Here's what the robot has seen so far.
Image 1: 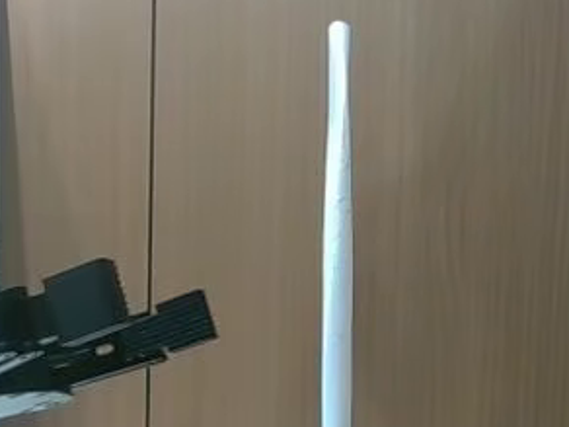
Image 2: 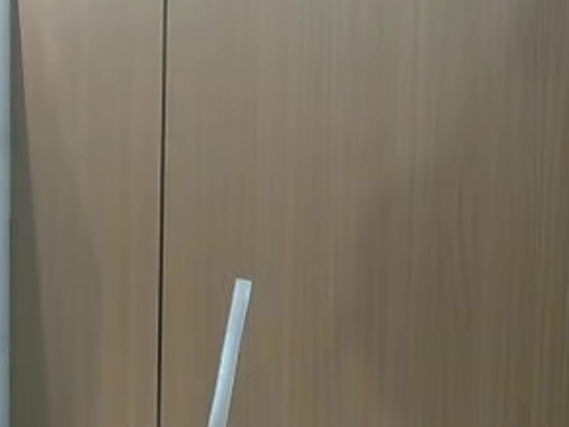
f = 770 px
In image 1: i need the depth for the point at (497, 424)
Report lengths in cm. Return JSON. {"result_cm": 41.6}
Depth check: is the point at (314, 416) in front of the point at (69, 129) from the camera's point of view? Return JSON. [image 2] {"result": true}
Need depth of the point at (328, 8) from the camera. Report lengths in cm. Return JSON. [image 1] {"result_cm": 52.5}
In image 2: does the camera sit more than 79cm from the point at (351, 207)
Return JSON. {"result": false}
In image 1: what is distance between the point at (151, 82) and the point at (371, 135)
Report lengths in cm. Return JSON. {"result_cm": 27.1}
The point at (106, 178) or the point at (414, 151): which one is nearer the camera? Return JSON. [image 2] {"result": "point at (414, 151)"}
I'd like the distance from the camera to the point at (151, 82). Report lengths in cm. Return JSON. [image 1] {"result_cm": 69.3}
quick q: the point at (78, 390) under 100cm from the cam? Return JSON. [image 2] {"result": true}
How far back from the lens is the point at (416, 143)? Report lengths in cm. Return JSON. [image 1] {"result_cm": 46.6}
